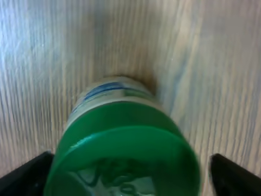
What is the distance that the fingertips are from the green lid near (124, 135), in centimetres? 3.4
